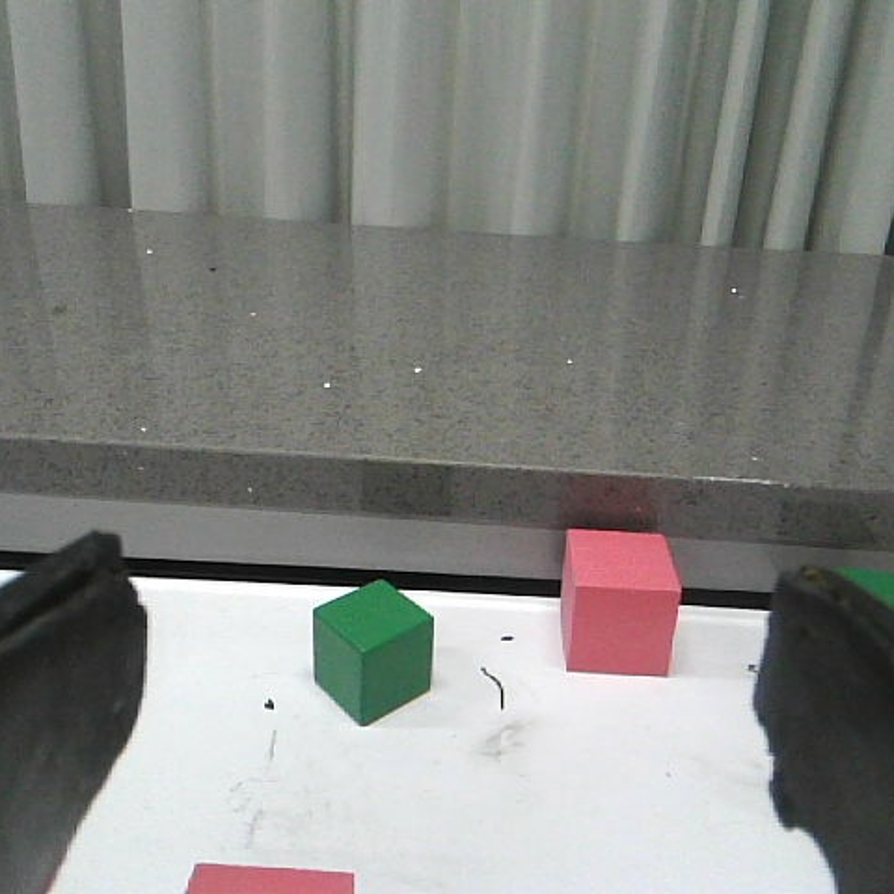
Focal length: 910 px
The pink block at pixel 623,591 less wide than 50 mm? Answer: No
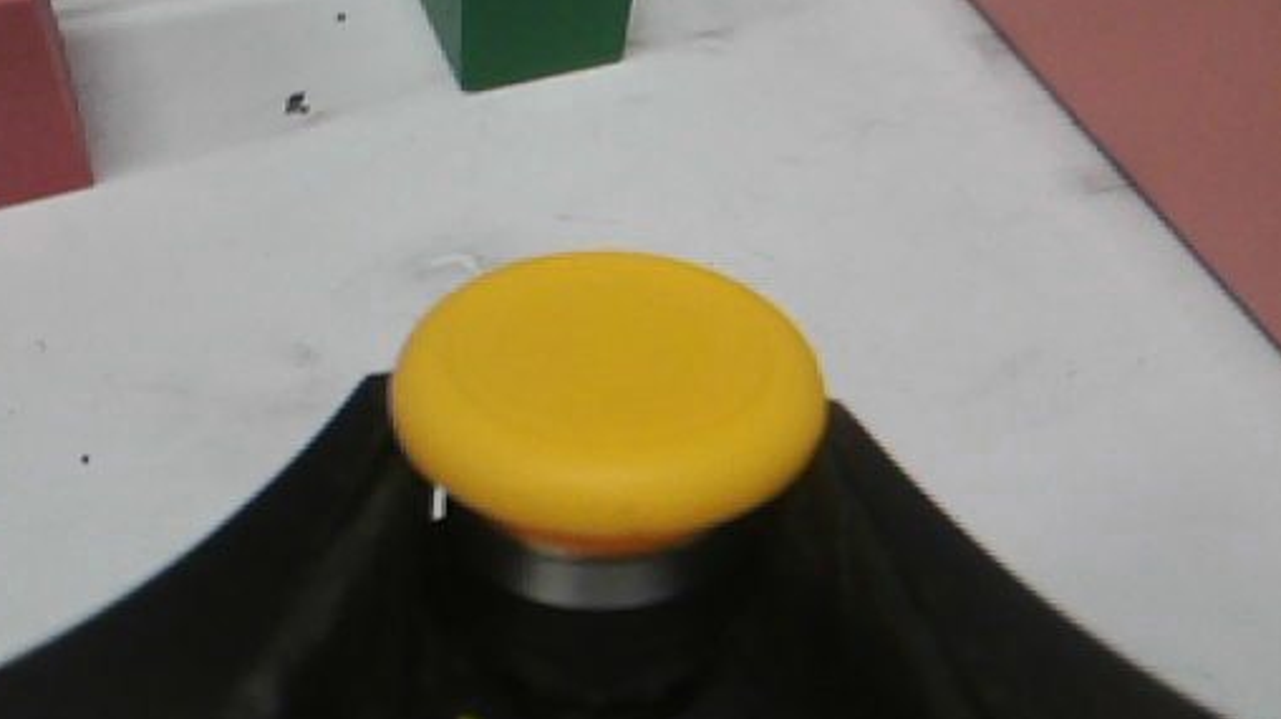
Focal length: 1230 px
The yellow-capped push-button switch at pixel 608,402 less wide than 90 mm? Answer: Yes
